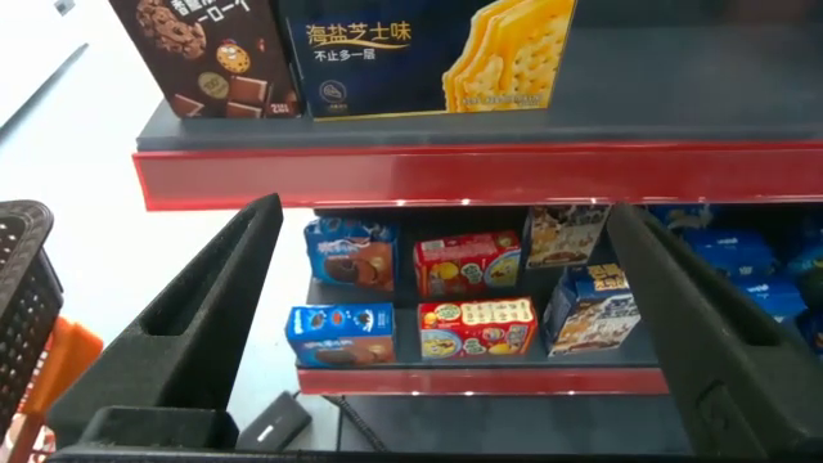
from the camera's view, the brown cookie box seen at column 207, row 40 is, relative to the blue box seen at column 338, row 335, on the left.
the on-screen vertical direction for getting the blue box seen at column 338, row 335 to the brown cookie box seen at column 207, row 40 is up
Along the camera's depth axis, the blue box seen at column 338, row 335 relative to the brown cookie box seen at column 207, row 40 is farther.
